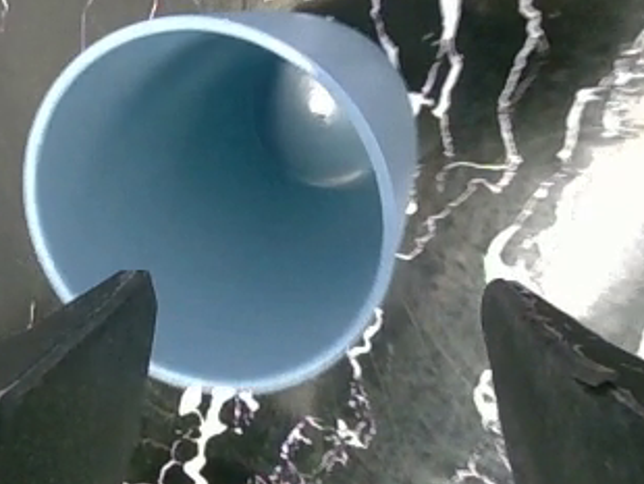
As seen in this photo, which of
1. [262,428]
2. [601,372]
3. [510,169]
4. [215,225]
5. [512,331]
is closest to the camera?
[601,372]

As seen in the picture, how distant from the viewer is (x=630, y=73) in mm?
229

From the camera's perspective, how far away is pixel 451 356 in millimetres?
274

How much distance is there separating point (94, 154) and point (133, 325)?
56 mm

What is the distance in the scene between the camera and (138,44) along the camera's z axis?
6.11 inches

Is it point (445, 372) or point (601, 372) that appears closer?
point (601, 372)

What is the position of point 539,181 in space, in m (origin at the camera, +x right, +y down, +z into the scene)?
(0.066, -0.019, 0.246)

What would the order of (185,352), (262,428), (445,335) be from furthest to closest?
1. (262,428)
2. (445,335)
3. (185,352)

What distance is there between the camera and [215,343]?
17.9 centimetres

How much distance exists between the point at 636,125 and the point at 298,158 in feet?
0.34

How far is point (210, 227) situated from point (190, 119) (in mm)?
30

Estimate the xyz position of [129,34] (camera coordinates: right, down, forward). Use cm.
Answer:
(-3.6, -3.9, 14.9)

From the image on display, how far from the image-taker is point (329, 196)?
25.8cm

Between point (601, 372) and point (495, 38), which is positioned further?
point (495, 38)

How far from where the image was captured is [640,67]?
22.8 centimetres

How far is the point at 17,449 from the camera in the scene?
3.38 inches

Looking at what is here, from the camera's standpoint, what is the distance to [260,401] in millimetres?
299

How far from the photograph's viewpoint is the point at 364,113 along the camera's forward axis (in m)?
0.14

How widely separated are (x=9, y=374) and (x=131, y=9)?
0.19 m

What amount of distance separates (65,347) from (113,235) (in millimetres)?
81

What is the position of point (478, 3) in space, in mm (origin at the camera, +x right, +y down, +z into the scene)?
(46, -70, 233)

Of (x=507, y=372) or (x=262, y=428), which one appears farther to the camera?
(x=262, y=428)

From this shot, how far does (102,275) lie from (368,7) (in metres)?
0.12
